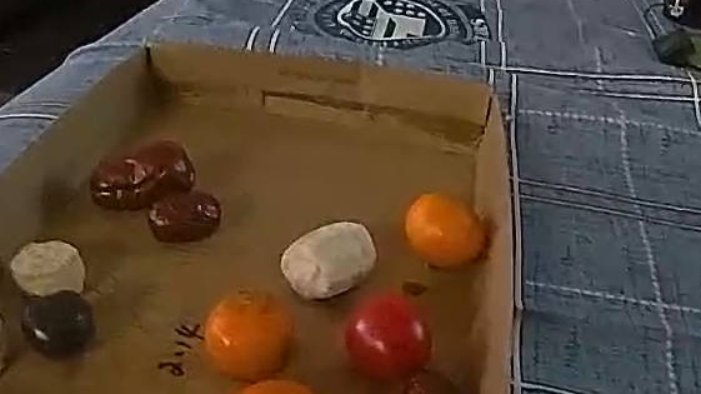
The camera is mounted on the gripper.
Prompt: If this photo were mirrored left-to-right, would the dark round fruit at <55, 319> then appear to the right of the red tomato at <387, 342>?
Response: yes

Prompt: If image x increased to the left instead, would the x of the red tomato at <387, 342> minus the x of the dark round fruit at <55, 319> be negative or positive?
Response: negative

